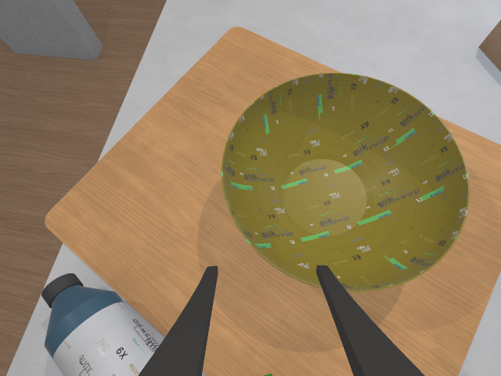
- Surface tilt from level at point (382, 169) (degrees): 37
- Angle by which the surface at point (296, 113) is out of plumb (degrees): 35
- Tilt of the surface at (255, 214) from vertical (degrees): 45
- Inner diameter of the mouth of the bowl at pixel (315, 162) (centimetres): 20.3
